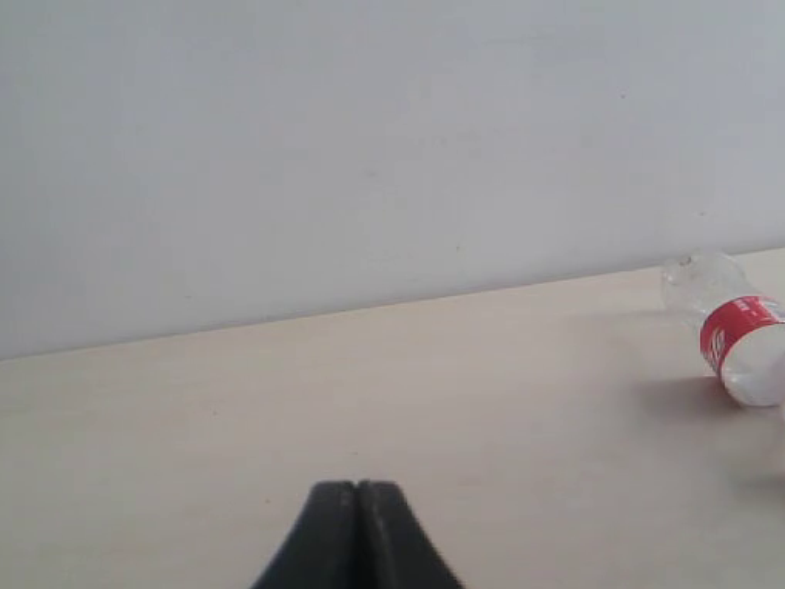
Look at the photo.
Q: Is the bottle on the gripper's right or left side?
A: I'm going with right.
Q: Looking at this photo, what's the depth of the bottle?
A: 476 mm, roughly.
